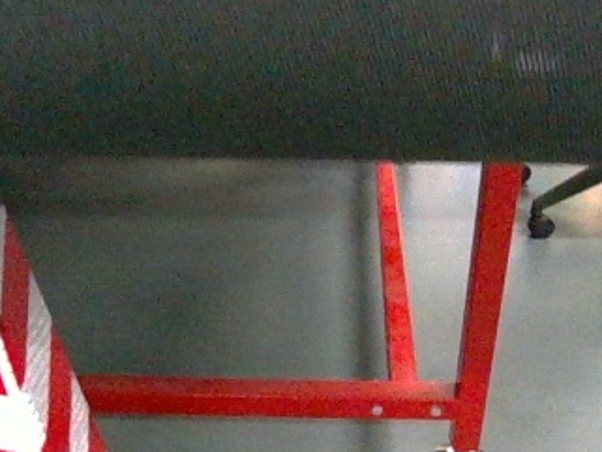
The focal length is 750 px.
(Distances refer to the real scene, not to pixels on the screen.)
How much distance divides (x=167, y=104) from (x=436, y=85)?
8.0cm

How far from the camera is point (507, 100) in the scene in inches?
8.96

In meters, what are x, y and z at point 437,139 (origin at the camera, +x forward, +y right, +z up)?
(0.242, 0.043, 0.027)

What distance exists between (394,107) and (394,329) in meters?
0.971

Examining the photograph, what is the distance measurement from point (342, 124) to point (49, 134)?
0.308 ft

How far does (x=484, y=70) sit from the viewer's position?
0.221m

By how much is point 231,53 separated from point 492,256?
72.5cm

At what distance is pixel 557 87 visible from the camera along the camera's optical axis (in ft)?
0.733

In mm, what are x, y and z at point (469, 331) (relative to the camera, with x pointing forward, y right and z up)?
(951, 216, -136)

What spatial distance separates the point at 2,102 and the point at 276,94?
84mm

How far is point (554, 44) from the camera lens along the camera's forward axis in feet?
0.712

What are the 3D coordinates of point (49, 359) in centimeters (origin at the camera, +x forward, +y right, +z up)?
(74.4, -24.9, -13.3)

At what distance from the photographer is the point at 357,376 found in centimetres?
128.8

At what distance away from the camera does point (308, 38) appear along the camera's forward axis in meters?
0.219

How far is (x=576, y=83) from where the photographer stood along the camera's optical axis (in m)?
0.223

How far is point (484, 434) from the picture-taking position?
3.737ft

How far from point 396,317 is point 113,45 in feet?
3.350

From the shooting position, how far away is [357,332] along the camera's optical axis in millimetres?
1412
